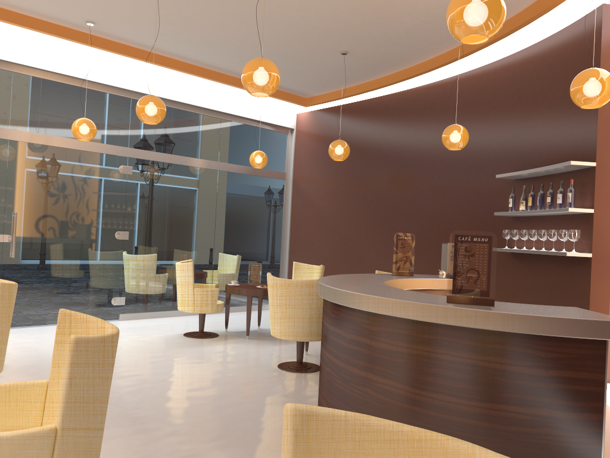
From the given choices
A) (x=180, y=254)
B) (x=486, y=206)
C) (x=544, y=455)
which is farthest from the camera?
(x=180, y=254)

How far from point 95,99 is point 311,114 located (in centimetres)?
391

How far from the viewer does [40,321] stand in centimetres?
728

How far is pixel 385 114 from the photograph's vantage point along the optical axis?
8.60 metres

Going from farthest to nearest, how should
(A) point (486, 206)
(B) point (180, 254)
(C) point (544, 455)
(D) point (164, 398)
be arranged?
(B) point (180, 254) > (A) point (486, 206) > (D) point (164, 398) > (C) point (544, 455)

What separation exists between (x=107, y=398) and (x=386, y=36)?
225 inches

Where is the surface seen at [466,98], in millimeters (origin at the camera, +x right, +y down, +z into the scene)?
(2211, -1788, 7222)

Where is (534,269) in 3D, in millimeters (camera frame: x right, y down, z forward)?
(2574, 457, 5922)

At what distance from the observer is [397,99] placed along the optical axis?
842cm

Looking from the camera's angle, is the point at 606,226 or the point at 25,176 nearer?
the point at 606,226

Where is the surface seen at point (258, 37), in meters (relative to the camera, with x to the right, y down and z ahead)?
(-0.61, -2.51, 6.94)

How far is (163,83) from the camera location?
8.35 metres

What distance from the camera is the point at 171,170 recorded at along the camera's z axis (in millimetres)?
8577

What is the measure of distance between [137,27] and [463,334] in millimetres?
5892

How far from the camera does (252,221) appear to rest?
9.74m

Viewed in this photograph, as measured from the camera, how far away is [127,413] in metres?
4.07

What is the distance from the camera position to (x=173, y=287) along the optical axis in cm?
865

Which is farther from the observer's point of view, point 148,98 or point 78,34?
point 78,34

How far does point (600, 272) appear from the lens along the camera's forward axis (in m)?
5.02

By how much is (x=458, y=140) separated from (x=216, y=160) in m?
4.64

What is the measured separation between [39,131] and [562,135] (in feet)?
21.5

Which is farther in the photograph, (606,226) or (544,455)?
(606,226)

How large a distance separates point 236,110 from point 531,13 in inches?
204
